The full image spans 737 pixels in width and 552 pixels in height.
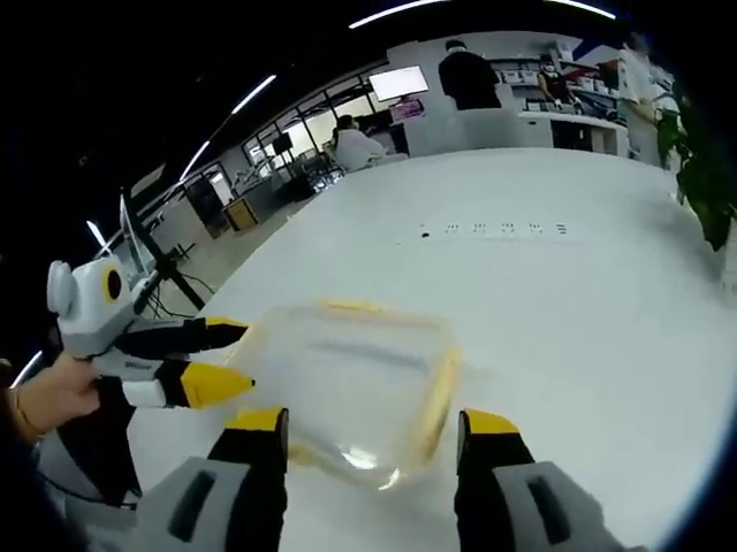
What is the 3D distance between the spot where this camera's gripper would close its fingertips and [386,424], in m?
0.064

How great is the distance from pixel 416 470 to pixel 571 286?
0.229 metres

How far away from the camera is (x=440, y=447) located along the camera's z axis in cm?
14.1

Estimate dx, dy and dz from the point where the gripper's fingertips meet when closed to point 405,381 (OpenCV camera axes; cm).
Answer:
(1.9, 1.9, 6.6)

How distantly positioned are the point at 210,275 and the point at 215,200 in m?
2.959

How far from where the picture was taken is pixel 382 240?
0.389 meters

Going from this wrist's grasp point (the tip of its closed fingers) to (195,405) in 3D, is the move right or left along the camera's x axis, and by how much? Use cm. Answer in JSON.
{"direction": "left", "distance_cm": 13.0}

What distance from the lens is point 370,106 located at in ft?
11.164

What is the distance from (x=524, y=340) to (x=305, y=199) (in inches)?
164.83

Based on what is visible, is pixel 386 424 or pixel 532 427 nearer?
pixel 532 427

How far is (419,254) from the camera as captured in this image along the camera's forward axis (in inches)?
12.77

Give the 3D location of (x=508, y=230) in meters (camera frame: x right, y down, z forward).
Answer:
(0.197, -0.089, 0.295)

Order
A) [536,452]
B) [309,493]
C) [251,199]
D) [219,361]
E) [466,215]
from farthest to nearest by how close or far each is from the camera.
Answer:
1. [251,199]
2. [466,215]
3. [219,361]
4. [309,493]
5. [536,452]

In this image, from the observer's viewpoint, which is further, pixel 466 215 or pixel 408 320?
pixel 466 215

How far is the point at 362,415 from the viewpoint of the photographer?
0.183 metres

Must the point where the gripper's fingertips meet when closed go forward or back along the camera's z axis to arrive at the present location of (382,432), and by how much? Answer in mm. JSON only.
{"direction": "forward", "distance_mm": 38}

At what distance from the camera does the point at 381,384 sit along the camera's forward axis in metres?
0.200

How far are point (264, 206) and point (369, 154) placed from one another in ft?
9.507

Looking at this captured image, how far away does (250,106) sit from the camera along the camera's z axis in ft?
10.718

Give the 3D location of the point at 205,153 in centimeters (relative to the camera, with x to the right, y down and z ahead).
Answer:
(-393.4, -336.2, 407.6)

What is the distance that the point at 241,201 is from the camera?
11.780 feet

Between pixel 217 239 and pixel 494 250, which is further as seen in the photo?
pixel 217 239

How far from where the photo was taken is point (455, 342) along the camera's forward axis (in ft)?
0.671

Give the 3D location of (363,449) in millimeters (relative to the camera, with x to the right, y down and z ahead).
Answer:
(-5, 121, 160)

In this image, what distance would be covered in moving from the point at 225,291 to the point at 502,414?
57.9cm

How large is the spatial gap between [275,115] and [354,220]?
17.672 feet

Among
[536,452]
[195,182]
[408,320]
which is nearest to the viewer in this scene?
[536,452]
